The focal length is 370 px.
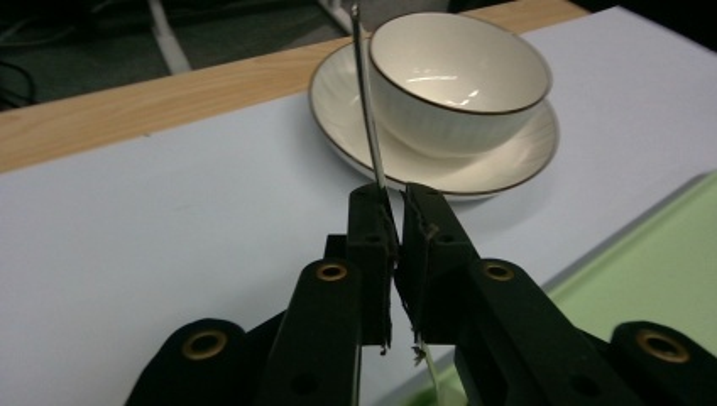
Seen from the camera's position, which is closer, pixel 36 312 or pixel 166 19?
pixel 36 312

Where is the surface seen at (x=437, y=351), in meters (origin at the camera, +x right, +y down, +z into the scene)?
(0.040, 0.075, 0.183)

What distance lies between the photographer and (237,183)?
243 mm

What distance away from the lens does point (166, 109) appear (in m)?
0.31

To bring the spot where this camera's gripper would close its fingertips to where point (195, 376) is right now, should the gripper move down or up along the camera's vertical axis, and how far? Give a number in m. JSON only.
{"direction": "down", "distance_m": 0.018}

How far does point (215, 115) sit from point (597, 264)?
30.2 cm

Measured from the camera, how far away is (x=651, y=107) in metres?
0.35

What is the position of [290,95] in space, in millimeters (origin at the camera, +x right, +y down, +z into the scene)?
(-56, -89, 306)

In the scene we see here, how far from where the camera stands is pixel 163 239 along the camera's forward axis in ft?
0.70

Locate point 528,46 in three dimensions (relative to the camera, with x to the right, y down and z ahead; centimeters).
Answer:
(11.5, -10.5, 24.4)

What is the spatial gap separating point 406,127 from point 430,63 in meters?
0.08

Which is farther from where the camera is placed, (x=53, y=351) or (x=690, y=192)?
(x=690, y=192)

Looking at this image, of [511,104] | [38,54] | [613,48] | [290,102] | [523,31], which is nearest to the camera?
[511,104]

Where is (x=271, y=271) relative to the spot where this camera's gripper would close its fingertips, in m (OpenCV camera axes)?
(-0.059, 0.032, 0.094)

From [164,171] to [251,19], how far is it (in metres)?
1.59

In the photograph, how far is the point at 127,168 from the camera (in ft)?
0.80

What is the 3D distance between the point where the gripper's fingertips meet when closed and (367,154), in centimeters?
14.7

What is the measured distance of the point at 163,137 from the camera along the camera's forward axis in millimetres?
263

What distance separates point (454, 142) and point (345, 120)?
0.09 metres

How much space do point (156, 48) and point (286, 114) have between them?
4.724ft

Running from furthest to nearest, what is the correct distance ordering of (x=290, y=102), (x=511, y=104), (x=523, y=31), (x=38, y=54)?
(x=38, y=54) > (x=523, y=31) > (x=290, y=102) > (x=511, y=104)

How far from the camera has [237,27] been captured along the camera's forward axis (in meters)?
1.53

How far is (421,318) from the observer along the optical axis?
85 millimetres

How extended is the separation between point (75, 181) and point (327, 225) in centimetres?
16.4

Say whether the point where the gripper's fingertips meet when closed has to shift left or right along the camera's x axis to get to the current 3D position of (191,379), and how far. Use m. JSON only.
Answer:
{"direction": "left", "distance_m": 0.034}

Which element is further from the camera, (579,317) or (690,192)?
(690,192)

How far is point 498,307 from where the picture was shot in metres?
0.06
